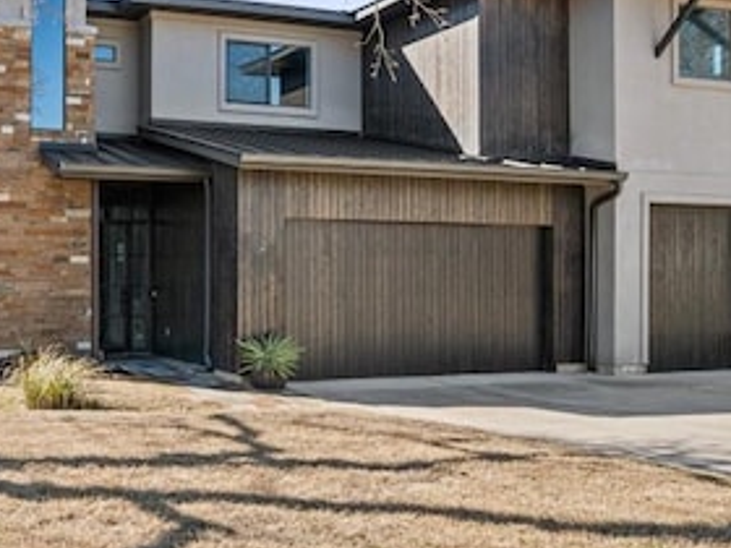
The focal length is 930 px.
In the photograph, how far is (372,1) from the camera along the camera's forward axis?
6.32 meters

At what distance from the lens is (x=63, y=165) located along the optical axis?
11529 millimetres

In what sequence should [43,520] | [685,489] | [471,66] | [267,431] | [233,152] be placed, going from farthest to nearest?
1. [471,66]
2. [233,152]
3. [267,431]
4. [685,489]
5. [43,520]

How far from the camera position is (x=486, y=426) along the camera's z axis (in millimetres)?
8819

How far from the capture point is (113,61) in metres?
14.1

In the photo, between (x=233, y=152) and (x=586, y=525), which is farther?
(x=233, y=152)

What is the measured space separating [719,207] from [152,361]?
28.5ft

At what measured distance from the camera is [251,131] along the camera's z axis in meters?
14.4

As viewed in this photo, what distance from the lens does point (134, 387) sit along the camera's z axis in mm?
10204

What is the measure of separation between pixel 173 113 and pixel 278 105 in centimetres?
191

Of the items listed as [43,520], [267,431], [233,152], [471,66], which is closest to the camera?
[43,520]

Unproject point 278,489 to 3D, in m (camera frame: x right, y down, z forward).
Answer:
(-0.55, 1.31, 5.77)

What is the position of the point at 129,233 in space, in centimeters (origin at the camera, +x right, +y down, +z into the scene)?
(-359, -61, 1382)

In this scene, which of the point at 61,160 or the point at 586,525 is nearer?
the point at 586,525

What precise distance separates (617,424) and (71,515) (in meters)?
5.90

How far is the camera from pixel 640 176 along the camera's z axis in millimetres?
14072

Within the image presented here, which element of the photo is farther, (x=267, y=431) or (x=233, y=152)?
(x=233, y=152)

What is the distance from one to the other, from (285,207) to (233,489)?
621cm

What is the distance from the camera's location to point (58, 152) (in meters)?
12.1

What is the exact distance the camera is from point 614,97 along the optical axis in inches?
546

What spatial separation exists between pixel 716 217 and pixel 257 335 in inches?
300

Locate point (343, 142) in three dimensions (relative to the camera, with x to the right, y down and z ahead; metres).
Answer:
(-0.38, -2.04, 14.53)

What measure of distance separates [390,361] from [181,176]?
3.66m
